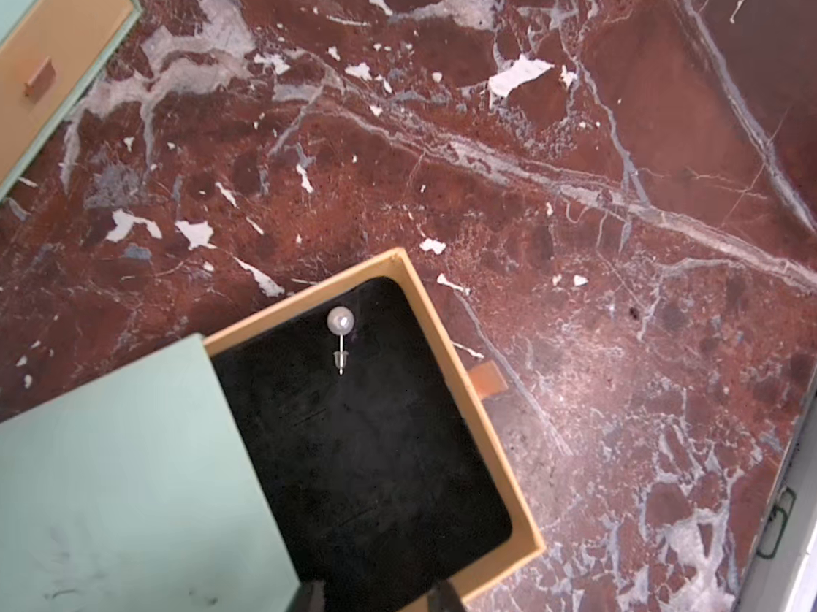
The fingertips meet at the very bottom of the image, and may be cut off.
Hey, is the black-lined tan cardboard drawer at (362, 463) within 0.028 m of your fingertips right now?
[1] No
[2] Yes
1

